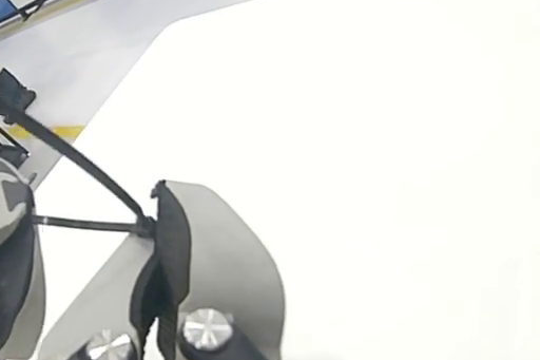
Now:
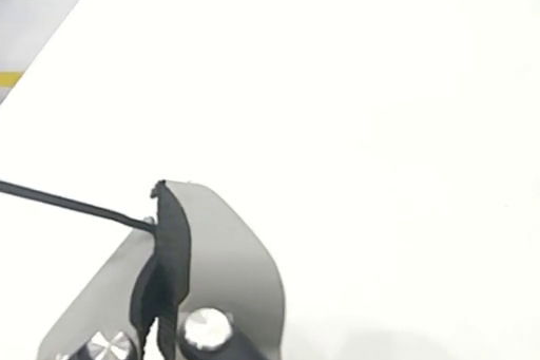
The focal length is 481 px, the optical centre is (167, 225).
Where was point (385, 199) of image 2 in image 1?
[426, 247]
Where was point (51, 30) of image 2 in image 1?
[95, 88]
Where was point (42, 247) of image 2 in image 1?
hidden
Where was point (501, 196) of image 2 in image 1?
[534, 246]
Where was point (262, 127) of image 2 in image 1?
[309, 182]
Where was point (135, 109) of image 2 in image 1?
[190, 164]
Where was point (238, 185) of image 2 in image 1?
[289, 234]
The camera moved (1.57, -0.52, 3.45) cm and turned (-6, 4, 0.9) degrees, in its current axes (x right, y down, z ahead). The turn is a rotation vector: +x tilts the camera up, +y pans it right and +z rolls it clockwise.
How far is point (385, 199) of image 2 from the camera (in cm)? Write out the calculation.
Same point in image 1: (426, 247)
Lens distortion: small
Corrected for the turn = (426, 247) rotated by (6, -4, -0.9) degrees = (384, 193)
Disparity in y = 193 − 199 = -6 px, too small to triangulate
Estimated depth ≈ 23.1 cm
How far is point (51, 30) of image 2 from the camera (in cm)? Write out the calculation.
Same point in image 1: (95, 88)
Lens distortion: small
Corrected for the turn = (95, 88) rotated by (6, -4, -0.9) degrees = (54, 31)
Disparity in x = 54 − 51 = 3 px, too small to triangulate
Estimated depth ≈ 220.3 cm
